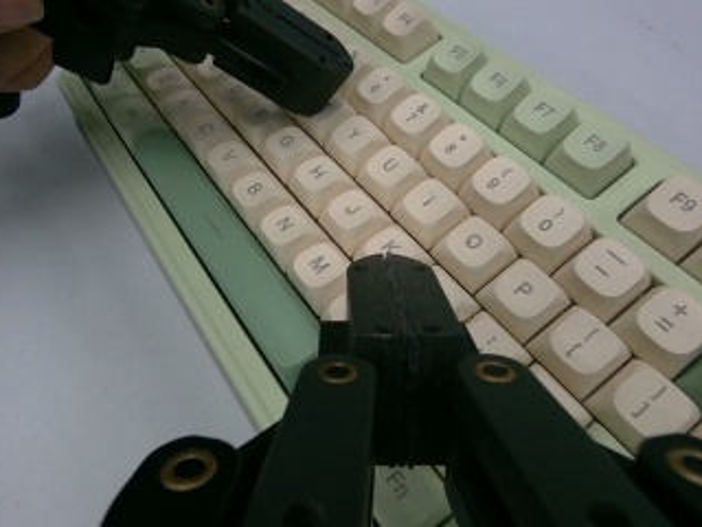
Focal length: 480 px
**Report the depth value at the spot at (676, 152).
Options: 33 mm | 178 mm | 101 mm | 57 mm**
178 mm

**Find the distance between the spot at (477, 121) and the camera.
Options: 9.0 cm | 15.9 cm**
15.9 cm

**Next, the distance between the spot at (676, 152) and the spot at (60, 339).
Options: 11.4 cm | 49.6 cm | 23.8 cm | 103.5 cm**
23.8 cm

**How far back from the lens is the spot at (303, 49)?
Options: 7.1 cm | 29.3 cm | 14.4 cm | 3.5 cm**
14.4 cm

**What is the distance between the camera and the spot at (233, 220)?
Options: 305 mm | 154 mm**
154 mm

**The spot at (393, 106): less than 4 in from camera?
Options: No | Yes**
No

